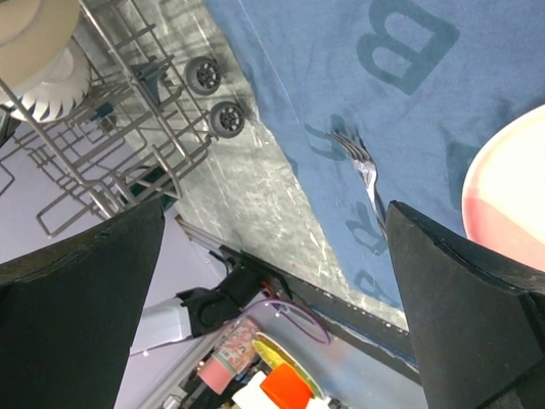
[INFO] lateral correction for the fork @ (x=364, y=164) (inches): right: 2.5
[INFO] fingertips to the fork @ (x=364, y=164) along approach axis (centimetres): 11.4
